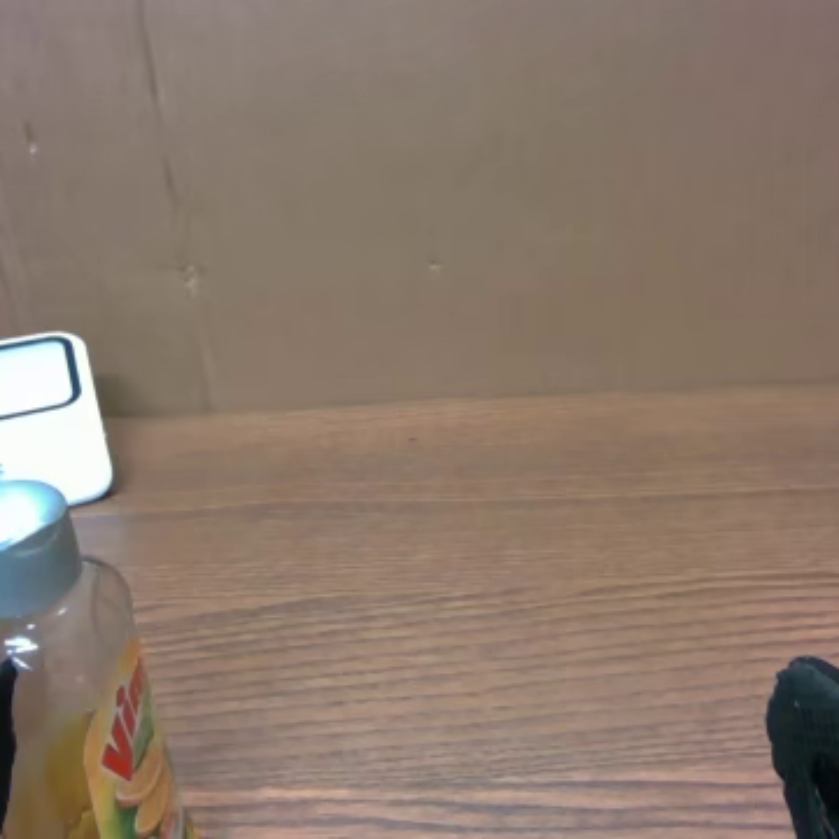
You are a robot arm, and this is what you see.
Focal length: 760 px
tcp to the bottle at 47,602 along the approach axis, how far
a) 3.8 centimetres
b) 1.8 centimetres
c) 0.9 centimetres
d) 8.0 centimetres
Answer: d)
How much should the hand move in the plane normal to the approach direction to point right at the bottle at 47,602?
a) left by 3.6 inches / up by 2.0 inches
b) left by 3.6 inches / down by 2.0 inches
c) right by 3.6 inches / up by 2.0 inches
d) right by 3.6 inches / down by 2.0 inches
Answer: b)
